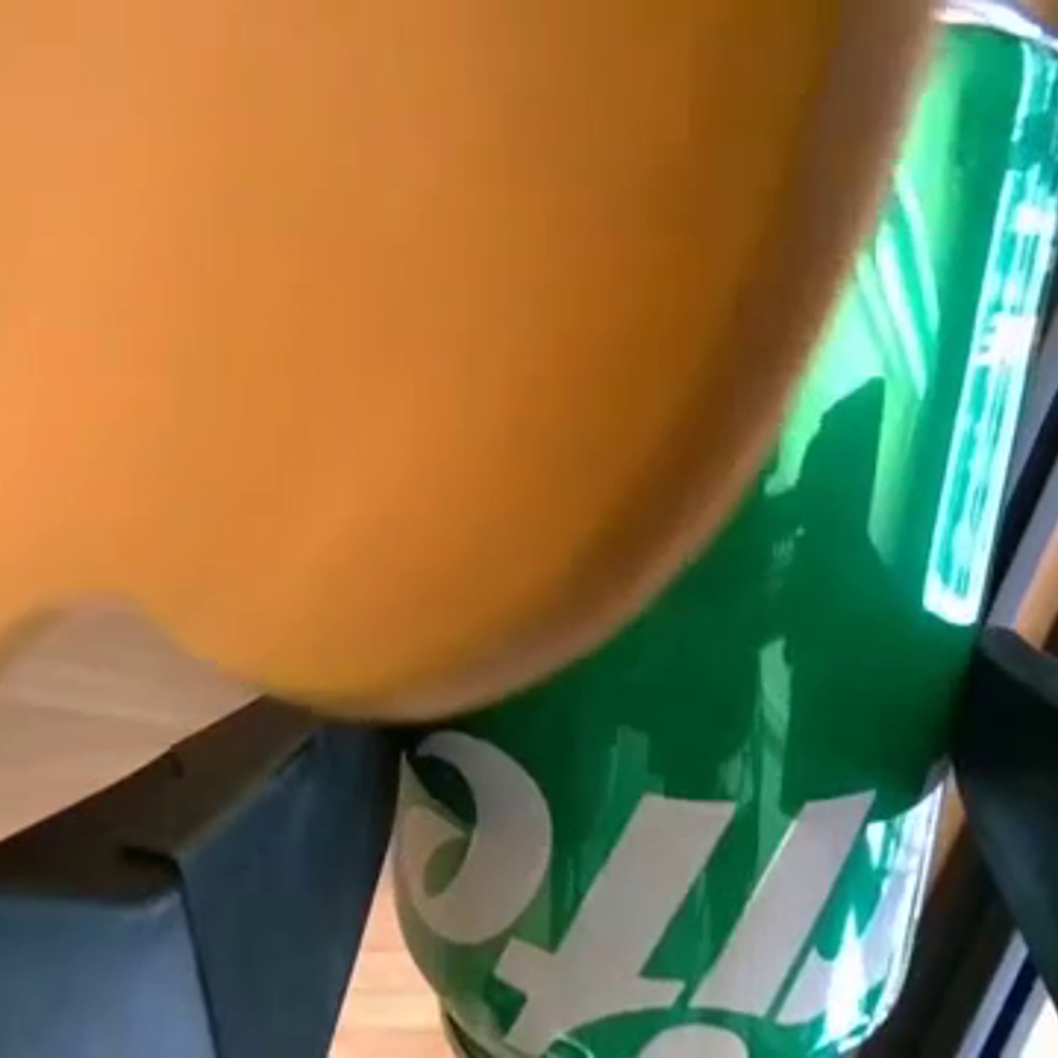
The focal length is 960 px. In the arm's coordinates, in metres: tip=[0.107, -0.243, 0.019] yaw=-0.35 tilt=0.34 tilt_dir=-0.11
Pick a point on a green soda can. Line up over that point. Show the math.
Green soda can: pixel (742, 677)
Spot straight below the gripper: (683, 692)
Gap right in the image ~ -0.006 m (as if seen from straight overhead; perspective puts the point's pixel right of the landing spot)
Gap up in the image ~ 0.014 m
Image right, in the arm's axes = (cos(yaw), sin(yaw)) = (cos(-0.35), sin(-0.35)) = (0.939, -0.343)
Image up, in the arm's axes = (-sin(yaw), cos(yaw)) = (0.343, 0.939)
Move = gap right * image right + gap up * image up = -0.006 * (0.939, -0.343) + 0.014 * (0.343, 0.939) = (-0.001, 0.015) m
Target = tip + move = (0.107, -0.243) + (-0.001, 0.015) = (0.106, -0.228) m
Distance to move = sqrt((-0.001)**2 + 0.015**2) = 0.015 m
Lined up before moving (within 0.02 m)? 0.015 < 0.02, so yes
